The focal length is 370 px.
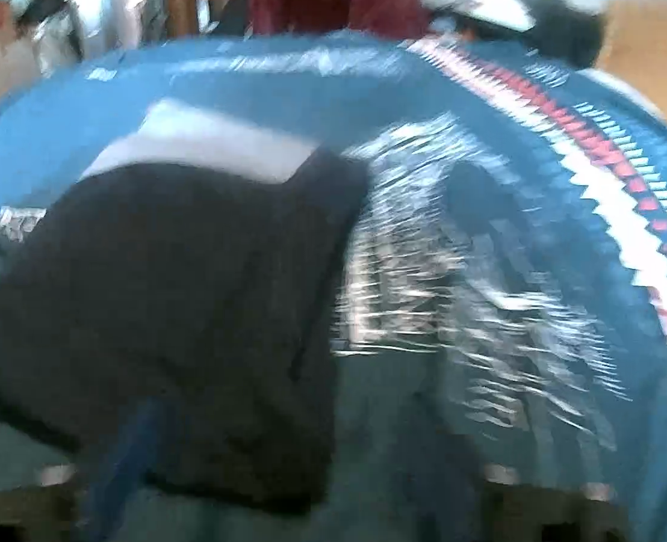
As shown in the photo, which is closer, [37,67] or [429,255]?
[429,255]

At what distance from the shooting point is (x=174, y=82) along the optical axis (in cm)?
60.0

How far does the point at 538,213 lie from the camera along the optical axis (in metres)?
0.30

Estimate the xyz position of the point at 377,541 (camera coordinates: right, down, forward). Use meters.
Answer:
(0.024, 0.114, 0.127)

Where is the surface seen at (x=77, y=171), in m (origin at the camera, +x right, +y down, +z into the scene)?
(-0.298, -0.129, 0.353)

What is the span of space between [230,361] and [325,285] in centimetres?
7.3

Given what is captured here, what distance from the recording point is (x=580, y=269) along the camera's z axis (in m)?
0.25

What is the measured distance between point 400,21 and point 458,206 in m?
1.24

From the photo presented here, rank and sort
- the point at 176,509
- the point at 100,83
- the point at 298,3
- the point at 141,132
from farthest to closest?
the point at 298,3 → the point at 100,83 → the point at 141,132 → the point at 176,509

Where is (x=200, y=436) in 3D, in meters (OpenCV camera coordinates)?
(-0.059, 0.075, 0.149)

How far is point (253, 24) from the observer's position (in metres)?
1.26

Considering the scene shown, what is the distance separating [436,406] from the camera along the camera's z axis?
173 millimetres

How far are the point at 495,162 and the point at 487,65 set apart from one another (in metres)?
0.68

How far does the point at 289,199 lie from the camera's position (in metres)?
0.27

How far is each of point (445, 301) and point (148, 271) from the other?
0.18 metres

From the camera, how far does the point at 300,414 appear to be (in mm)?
159

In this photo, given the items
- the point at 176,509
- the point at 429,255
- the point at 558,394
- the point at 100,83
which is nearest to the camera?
the point at 176,509

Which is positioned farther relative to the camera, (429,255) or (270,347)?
(429,255)

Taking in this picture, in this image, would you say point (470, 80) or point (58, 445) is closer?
point (58, 445)

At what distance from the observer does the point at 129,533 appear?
11.7 centimetres

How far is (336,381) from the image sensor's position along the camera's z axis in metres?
0.18

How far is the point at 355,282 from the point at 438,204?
110 mm

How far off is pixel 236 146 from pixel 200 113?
0.12 metres
